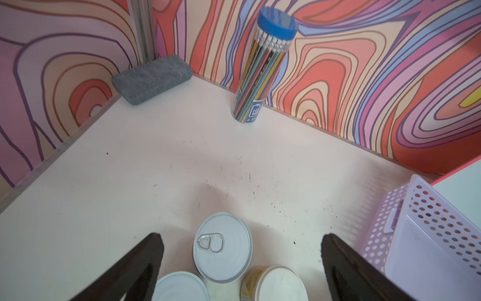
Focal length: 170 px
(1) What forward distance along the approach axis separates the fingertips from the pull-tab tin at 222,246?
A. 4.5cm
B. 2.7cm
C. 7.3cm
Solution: C
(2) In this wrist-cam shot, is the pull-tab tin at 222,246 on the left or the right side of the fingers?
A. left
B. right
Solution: A
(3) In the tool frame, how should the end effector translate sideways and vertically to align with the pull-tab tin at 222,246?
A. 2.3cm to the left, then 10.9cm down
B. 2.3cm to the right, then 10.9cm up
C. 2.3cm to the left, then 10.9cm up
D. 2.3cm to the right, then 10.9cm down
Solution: A
